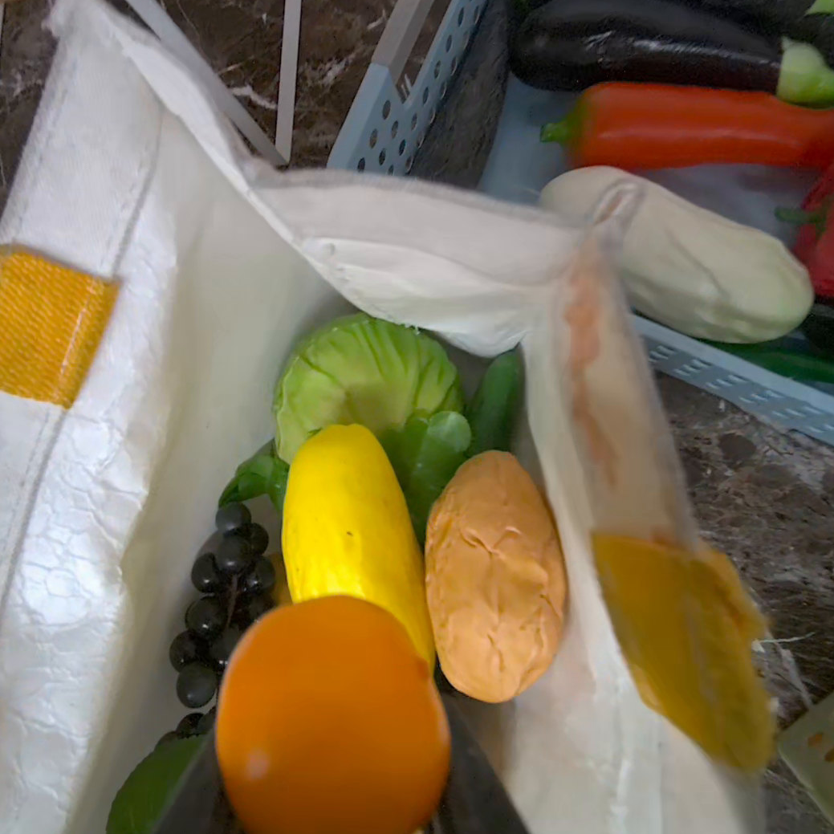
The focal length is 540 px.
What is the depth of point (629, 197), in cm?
25.0
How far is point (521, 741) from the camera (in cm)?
20.5
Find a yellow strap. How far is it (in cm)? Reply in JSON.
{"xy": [32, 311], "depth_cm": 15.3}
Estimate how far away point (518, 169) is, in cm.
31.6
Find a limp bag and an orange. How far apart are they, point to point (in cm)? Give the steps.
Limp bag: at (27, 641), depth ≈ 18.4 cm
Orange: at (332, 718), depth ≈ 6.8 cm
Offset across the image ≈ 11.2 cm
Depth offset = 18.4 - 6.8 = 11.6 cm
Straight-line distance = √(offset across the image² + depth offset²) = √(11.2² + 11.6²) = 16.1 cm
